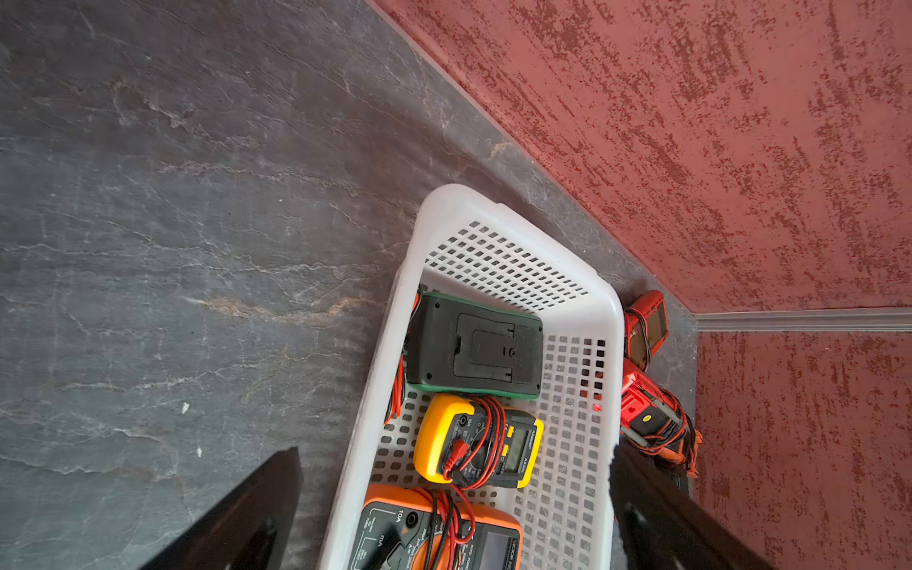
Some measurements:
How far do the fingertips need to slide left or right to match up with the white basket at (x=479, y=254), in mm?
For the fingers to line up with the white basket at (x=479, y=254), the hand should shift 23 mm right.
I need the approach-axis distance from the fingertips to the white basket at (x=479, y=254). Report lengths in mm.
Ignoring sideways offset, the white basket at (x=479, y=254) is ahead of the fingertips along the tool axis by 193 mm.
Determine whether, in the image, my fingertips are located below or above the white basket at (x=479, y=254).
In the image, the fingertips are below the white basket at (x=479, y=254).
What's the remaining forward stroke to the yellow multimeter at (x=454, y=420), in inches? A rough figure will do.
The fingertips would draw level with the yellow multimeter at (x=454, y=420) after a forward move of 5 in.
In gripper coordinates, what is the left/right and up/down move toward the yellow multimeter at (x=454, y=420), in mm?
The alignment correction needed for the yellow multimeter at (x=454, y=420) in the gripper's own frame is 1 mm right and 127 mm down.
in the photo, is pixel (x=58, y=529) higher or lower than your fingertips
Pixel (x=58, y=529) is lower in the photo.
